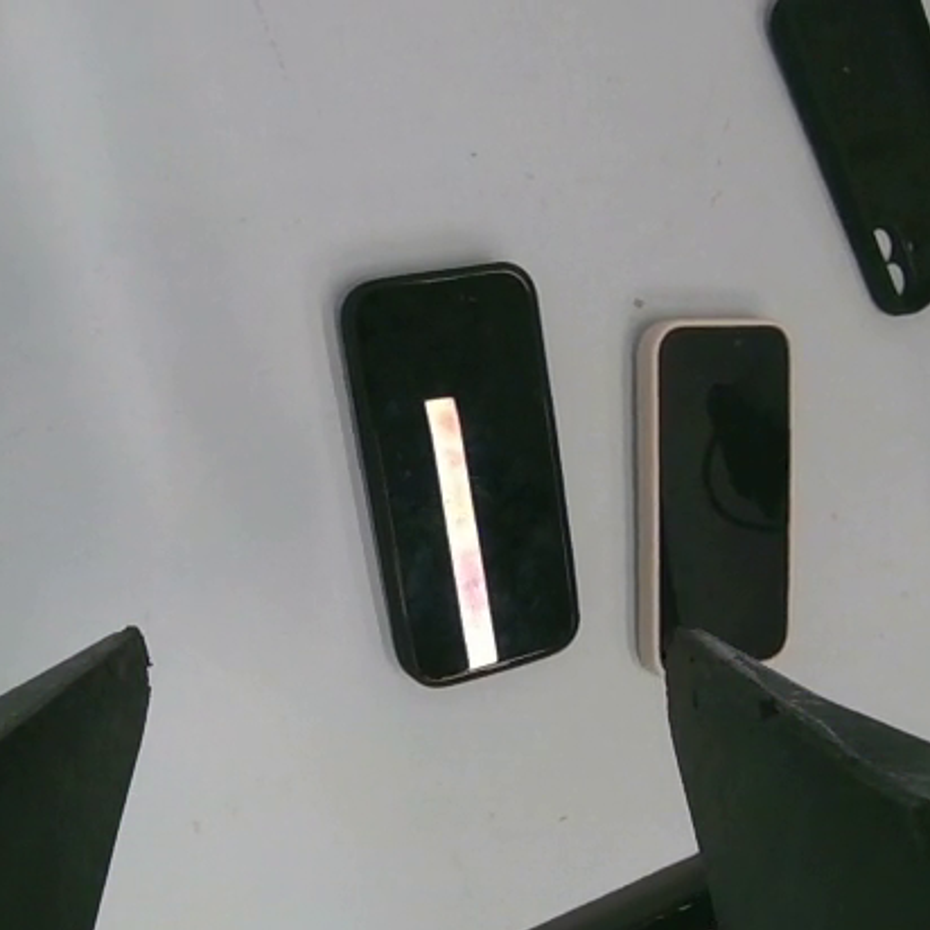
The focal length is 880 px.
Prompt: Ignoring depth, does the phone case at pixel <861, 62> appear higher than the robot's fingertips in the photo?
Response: yes

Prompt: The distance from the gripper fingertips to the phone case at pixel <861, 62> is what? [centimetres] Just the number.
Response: 37.9

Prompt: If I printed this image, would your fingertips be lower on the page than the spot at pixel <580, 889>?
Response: no

